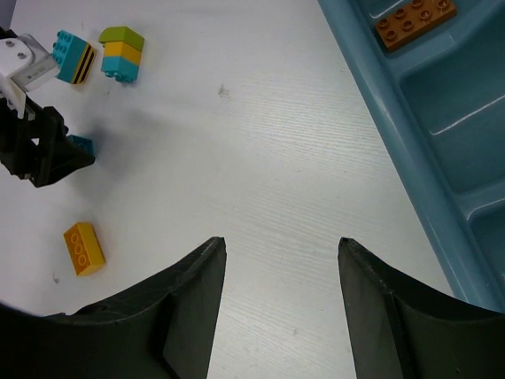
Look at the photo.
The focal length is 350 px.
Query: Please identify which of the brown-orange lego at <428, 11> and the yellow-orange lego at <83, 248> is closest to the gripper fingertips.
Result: brown-orange lego
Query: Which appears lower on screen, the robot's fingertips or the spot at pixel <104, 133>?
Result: the robot's fingertips
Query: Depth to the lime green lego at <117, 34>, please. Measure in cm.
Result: 44.0
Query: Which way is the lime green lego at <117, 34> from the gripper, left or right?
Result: left
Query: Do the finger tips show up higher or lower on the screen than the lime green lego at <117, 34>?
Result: lower
